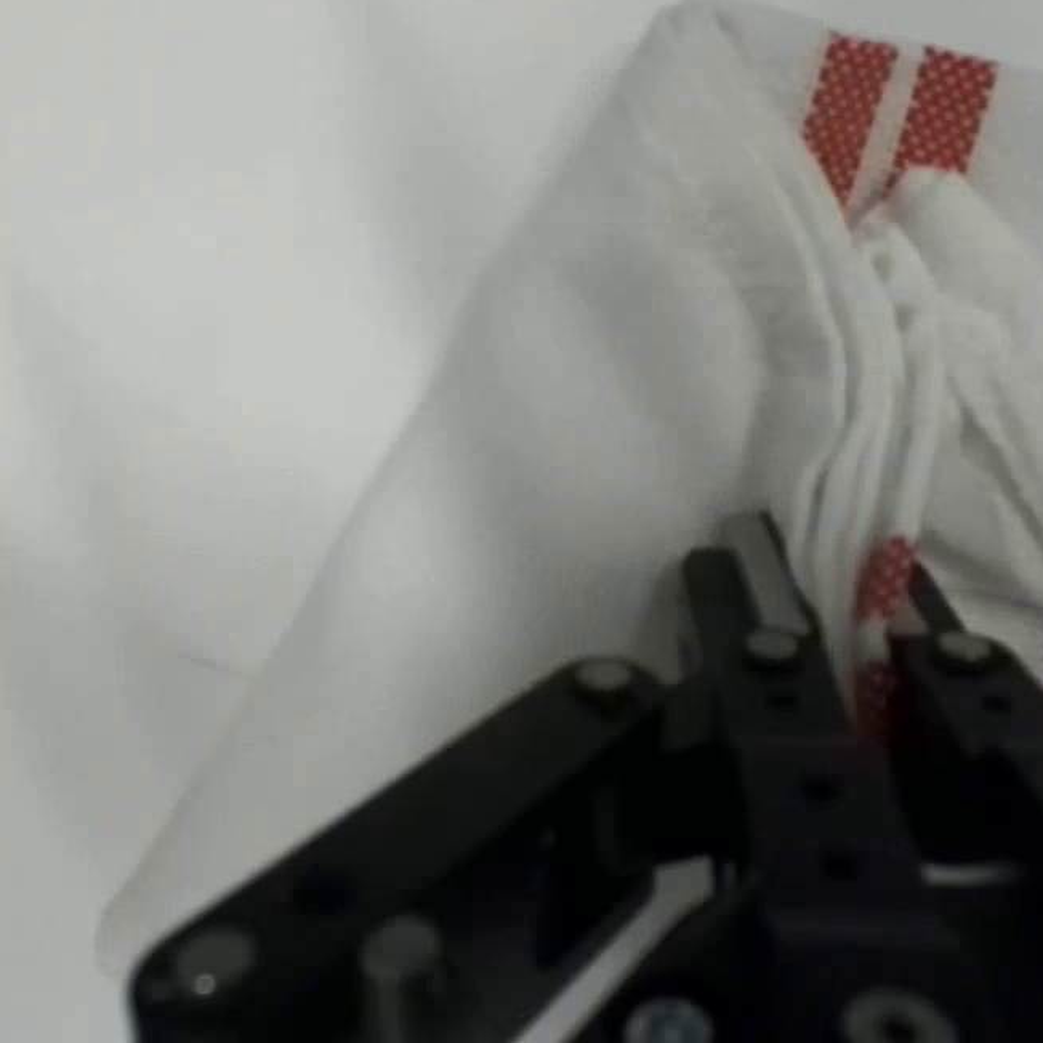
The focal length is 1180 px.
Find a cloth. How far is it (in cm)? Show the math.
Location: (928, 300)
Opposite edges: (681, 6), (861, 661)
Span in the image = sqrt((861 - 681)**2 + (661 - 6)**2) = 679 px
Actual span ~ 9.5 cm
Distance = focal length * actual span / span in the image = 1180 * 9.5 / 679 = 16.5 cm
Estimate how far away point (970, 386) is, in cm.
16.4
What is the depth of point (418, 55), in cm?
18.2
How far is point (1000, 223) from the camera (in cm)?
16.3
